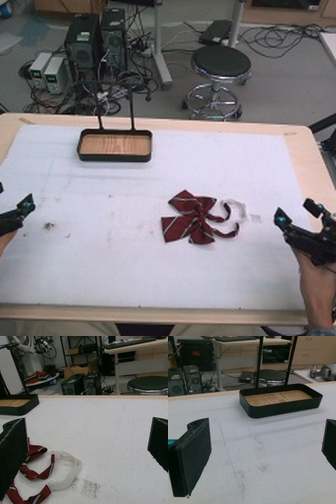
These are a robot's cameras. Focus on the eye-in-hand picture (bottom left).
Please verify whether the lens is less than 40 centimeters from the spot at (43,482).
Yes
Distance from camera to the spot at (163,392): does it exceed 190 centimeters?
No
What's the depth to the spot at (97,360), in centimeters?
284.1 centimeters
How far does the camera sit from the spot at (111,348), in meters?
1.386 meters
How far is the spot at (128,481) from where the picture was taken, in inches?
8.2 inches
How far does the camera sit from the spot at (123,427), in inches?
12.5 inches
